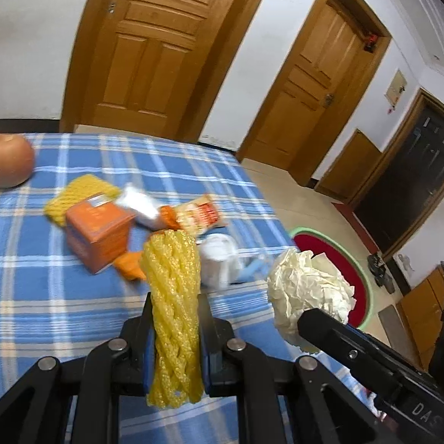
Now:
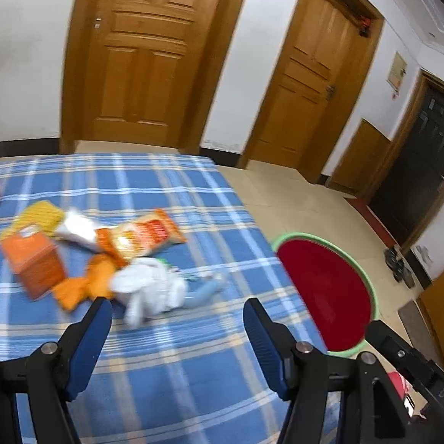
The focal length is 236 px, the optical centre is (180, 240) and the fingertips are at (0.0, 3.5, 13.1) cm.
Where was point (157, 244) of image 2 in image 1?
[210, 225]
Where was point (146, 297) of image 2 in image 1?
[232, 268]
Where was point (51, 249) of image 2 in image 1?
[130, 220]
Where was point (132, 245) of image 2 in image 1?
[194, 223]
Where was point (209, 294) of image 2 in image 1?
[253, 272]
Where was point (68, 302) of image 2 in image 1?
[141, 274]
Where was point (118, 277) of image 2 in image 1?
[210, 247]
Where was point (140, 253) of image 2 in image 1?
[199, 231]
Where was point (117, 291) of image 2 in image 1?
[213, 259]
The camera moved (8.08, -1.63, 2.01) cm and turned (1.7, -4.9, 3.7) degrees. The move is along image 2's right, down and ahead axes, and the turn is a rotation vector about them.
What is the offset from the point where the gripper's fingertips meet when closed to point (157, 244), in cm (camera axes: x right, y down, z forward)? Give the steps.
In image 1: (210, 225)
Lens distortion: small
Corrected for the turn = (210, 225) rotated by (-1.7, 4.9, -3.7) degrees = (230, 229)
Parallax in x = 230 − 157 = 73 px
Pixels from centre = 230 − 180 = 50 px
Depth = (focal length × move right − pixels from centre × move ahead) ÷ parallax = (236 × 8.08 − 50 × 2.01) ÷ 73 = (1906.88 − 100.5) ÷ 73 = 1806.38 ÷ 73 = 24.7 cm
Right of the camera = (x − centre x) × depth ÷ focal length = (157 − 180) × 24.7 ÷ 236 = -2.4 cm
Down from the camera = (y − centre y) × depth ÷ focal length = (244 − 240) × 24.7 ÷ 236 = 0.4 cm
From the fingertips = (right, down, depth) − fingertips = (-2.4, 0.4, 24.7) − (0.0, 3.5, 13.1) = (-2.4, -3.1, 11.6) cm
If I closed now, would that point be between the fingertips? no
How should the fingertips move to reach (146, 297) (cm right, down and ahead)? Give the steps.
In image 1: (232, 268)
Lens distortion: small
Corrected for the turn = (232, 268) rotated by (-1.7, 4.9, -3.7) degrees = (256, 272)
Parallax in x = 256 − 146 = 110 px
Pixels from centre = 256 − 180 = 76 px
Depth = (focal length × move right − pixels from centre × move ahead) ÷ parallax = (236 × 8.08 − 76 × 2.01) ÷ 110 = (1906.88 − 152.76) ÷ 110 = 1754.12 ÷ 110 = 15.9 cm
Right of the camera = (x − centre x) × depth ÷ focal length = (146 − 180) × 15.9 ÷ 236 = -2.3 cm
Down from the camera = (y − centre y) × depth ÷ focal length = (297 − 240) × 15.9 ÷ 236 = 3.8 cm
From the fingertips = (right, down, depth) − fingertips = (-2.3, 3.8, 15.9) − (0.0, 3.5, 13.1) = (-2.3, 0.3, 2.8) cm
If I closed now, would that point be between the fingertips? no
